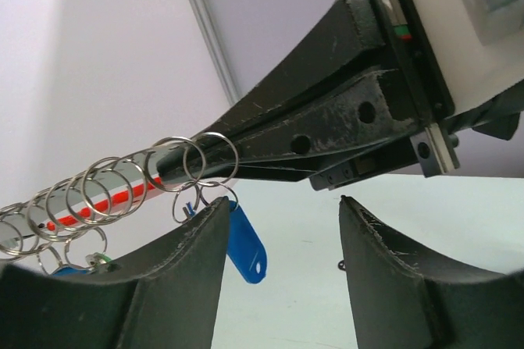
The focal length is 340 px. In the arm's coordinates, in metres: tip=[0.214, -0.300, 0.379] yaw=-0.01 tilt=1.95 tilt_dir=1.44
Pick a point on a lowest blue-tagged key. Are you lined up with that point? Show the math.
Lowest blue-tagged key: at (246, 243)
Spot straight below the gripper: below the picture
Gap right in the picture ≈ -0.024 m
Gap up in the picture ≈ 0.001 m
Picture right, in the arm's axes = (cos(yaw), sin(yaw)) = (cos(-0.01), sin(-0.01)) = (1.000, -0.010)
Picture up, in the arm's axes = (-sin(yaw), cos(yaw)) = (0.010, 1.000)
Move = gap right × picture right + gap up × picture up = -0.024 × (1.000, -0.010) + 0.001 × (0.010, 1.000) = (-0.024, 0.001) m
New position = tip + move = (0.214, -0.300) + (-0.024, 0.001) = (0.190, -0.299) m
Length of the move = √((-0.024)² + 0.001²) = 0.024 m
Lined up (within 0.02 m)? 0.024 ≥ 0.02, so no
